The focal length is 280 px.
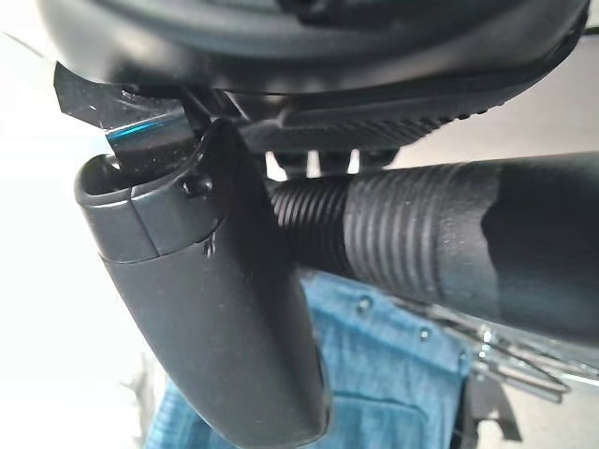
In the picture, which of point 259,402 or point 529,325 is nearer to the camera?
point 529,325

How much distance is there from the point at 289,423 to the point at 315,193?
64 millimetres

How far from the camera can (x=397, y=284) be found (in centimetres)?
6.4

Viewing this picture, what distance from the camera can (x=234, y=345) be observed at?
66 mm

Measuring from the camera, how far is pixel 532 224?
0.156 feet

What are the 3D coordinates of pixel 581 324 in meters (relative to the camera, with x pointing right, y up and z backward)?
(0.047, -0.015, -0.045)

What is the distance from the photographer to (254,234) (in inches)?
2.49

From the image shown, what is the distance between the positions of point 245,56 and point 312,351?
0.241 ft

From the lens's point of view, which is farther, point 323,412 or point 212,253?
point 323,412

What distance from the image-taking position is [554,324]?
0.05 meters

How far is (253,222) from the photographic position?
0.208 ft

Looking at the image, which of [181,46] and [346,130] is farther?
[346,130]

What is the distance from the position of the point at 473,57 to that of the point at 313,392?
8.5 centimetres

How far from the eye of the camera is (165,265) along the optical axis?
57mm

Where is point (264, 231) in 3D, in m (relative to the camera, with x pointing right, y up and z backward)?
(-0.008, 0.000, -0.067)

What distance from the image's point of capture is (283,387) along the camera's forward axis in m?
0.07

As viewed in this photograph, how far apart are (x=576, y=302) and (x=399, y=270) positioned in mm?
29

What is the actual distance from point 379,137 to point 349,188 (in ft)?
0.05

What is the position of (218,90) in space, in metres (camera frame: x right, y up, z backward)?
(-0.015, 0.027, -0.052)

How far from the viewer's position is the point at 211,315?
0.06 meters

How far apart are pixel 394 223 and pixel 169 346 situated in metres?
0.06
